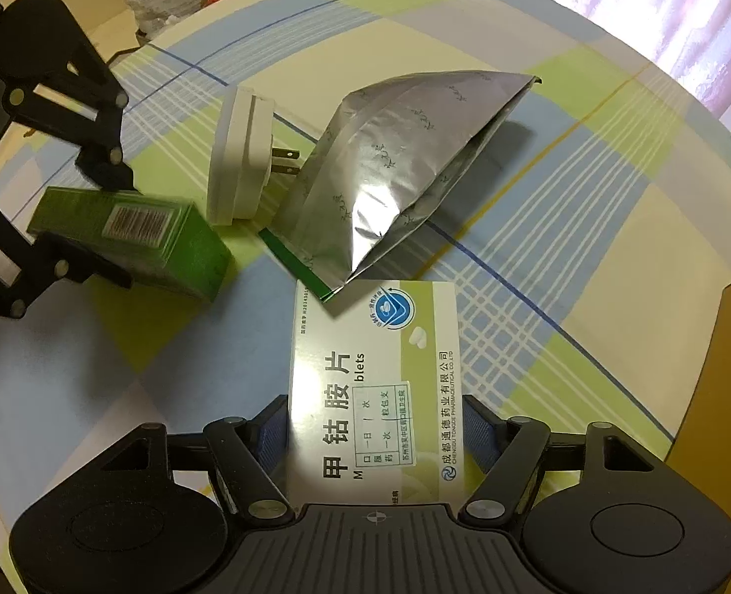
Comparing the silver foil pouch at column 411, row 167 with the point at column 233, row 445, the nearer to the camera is the point at column 233, row 445.
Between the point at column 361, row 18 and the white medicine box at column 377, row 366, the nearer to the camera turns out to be the white medicine box at column 377, row 366.
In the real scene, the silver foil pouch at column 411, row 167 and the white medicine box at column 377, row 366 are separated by 8.7 cm, point to point.
